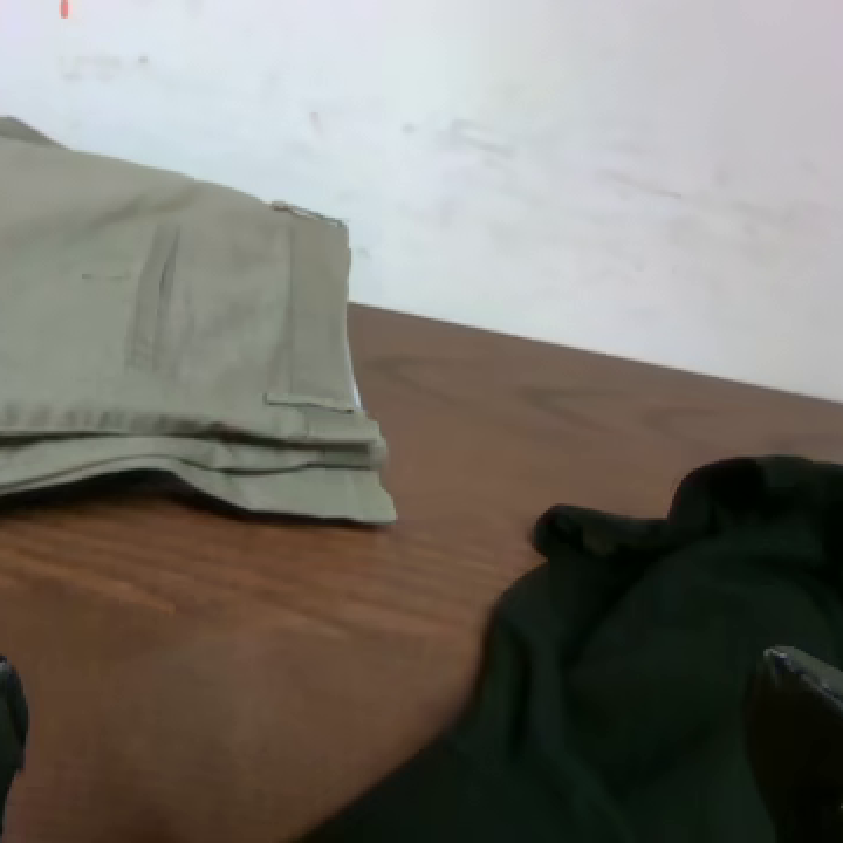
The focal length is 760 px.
Seen from the wrist camera, the cloth @ (57, 319) is offset from the fingertips by 6.1 inches to the left.
The cloth @ (57, 319) has a depth from the camera of 13.9 inches.
The forward offset of the black garment @ (593, 750) from the gripper's fingertips along the tool axis is 5.6 inches.
Compared with the jaws, the black garment @ (593, 750) is off to the right.
To face the black garment @ (593, 750) head-on, the arm should shift in its camera frame down.
